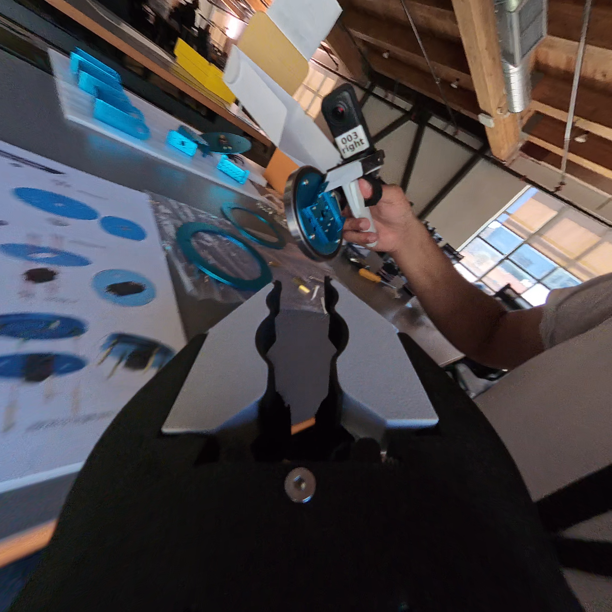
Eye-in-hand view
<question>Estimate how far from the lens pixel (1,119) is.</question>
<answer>24.3 centimetres</answer>
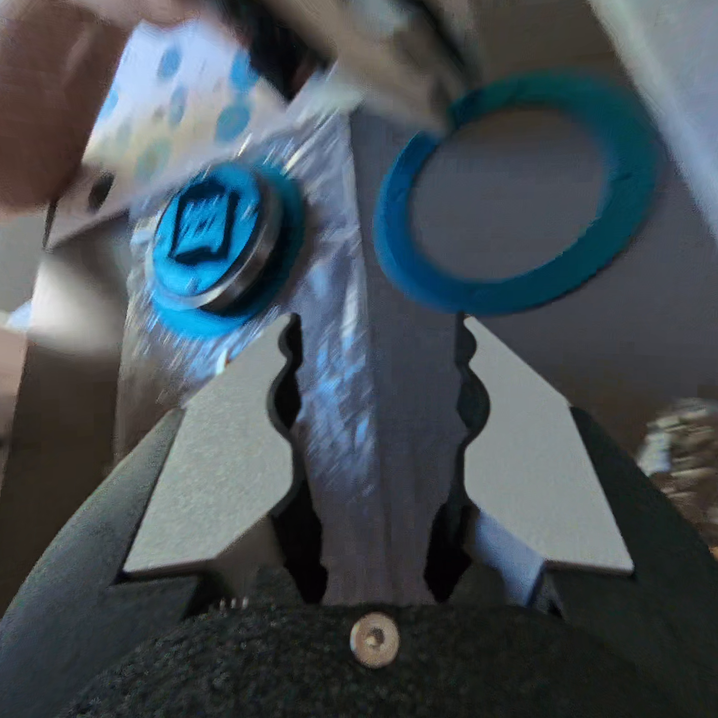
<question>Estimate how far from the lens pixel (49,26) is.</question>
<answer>24.5 centimetres</answer>
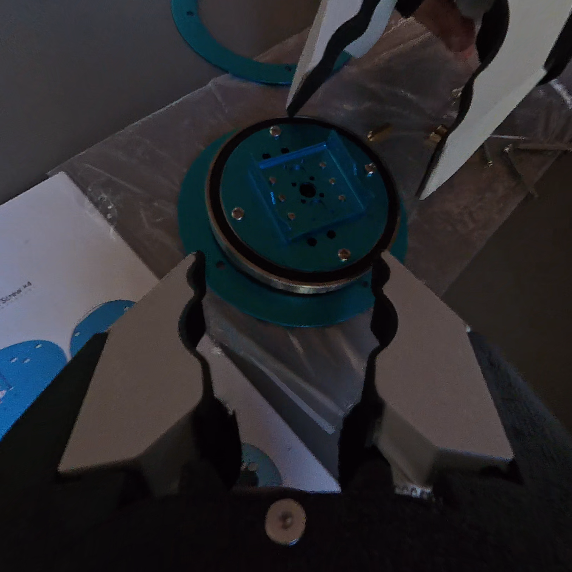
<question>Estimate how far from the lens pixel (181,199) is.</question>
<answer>16.7 centimetres</answer>
